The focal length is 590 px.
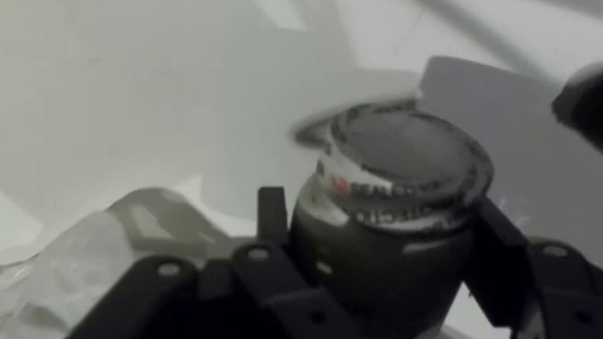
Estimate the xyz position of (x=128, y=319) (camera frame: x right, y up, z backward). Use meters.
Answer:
(-0.030, -0.026, -0.101)

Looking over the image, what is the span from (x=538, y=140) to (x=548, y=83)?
0.079ft

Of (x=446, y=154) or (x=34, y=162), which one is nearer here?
(x=446, y=154)

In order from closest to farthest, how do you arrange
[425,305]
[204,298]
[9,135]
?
[204,298] → [425,305] → [9,135]

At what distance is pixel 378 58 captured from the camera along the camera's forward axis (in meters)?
0.23

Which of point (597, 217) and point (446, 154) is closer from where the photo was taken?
point (446, 154)

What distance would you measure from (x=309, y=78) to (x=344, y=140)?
109 millimetres

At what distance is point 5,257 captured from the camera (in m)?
0.31

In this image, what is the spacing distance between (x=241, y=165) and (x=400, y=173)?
146mm

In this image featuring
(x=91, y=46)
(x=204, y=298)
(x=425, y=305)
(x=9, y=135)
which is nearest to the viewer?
(x=204, y=298)

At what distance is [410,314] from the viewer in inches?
5.44

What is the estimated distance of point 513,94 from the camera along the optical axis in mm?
234

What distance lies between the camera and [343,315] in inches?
3.89

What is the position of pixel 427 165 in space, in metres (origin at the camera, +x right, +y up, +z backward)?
(0.028, 0.001, -0.132)

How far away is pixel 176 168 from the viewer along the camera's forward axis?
0.27 metres

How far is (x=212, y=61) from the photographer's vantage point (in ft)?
0.80

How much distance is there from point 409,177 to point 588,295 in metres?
0.04

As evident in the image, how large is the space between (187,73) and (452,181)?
0.487ft

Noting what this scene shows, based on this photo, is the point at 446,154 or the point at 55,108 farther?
the point at 55,108

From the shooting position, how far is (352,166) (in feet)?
0.42

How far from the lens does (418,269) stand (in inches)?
5.17

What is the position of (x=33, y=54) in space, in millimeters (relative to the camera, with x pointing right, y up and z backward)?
(-119, 51, -252)
